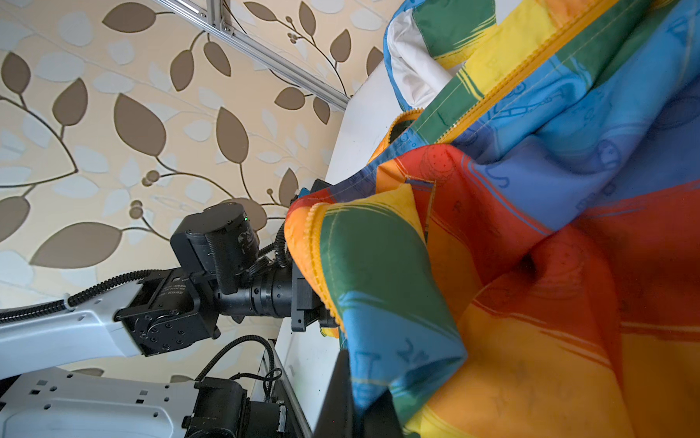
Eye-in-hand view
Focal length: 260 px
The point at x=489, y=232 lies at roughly 147 mm from the camera.
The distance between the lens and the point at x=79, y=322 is 261 mm.
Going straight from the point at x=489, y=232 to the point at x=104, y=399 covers 484 mm.
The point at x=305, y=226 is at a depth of 105 mm.
